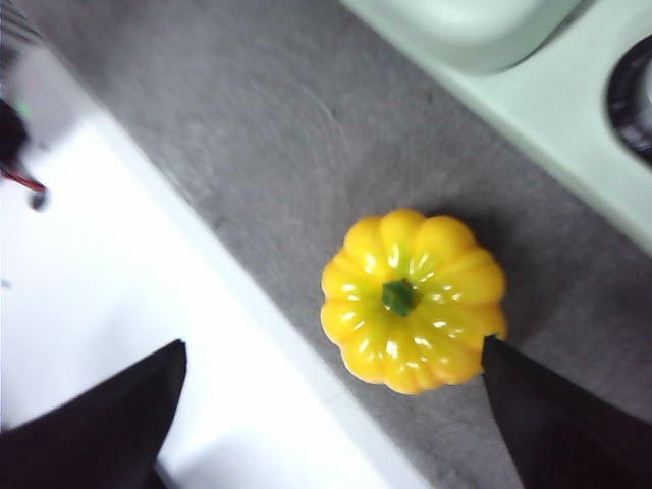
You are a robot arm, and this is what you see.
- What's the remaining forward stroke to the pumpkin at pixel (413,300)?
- 60 mm.
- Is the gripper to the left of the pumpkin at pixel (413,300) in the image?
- Yes.
